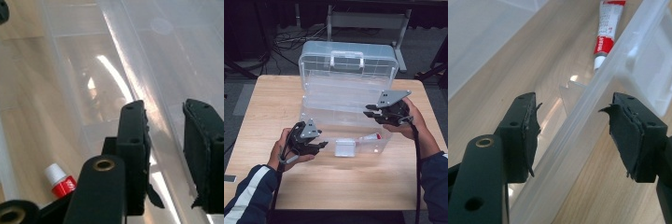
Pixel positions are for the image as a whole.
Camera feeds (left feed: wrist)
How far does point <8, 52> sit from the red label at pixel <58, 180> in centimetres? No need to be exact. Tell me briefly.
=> Looks like 16 centimeters.
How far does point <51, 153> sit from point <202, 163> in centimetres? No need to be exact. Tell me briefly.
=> Looks like 21 centimeters.
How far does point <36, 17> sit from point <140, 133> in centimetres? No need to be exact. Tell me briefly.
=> Looks like 32 centimeters.
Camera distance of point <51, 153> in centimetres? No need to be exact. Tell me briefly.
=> Depth: 27 centimeters.
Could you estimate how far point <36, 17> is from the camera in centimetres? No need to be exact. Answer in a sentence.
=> That's 35 centimeters.
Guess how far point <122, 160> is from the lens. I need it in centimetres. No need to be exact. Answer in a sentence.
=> It's roughly 7 centimeters from the lens.
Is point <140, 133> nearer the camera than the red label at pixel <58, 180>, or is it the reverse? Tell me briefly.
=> Point <140, 133>, it seems.
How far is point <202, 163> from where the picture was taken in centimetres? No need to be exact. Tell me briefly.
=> Roughly 8 centimeters from the viewpoint.
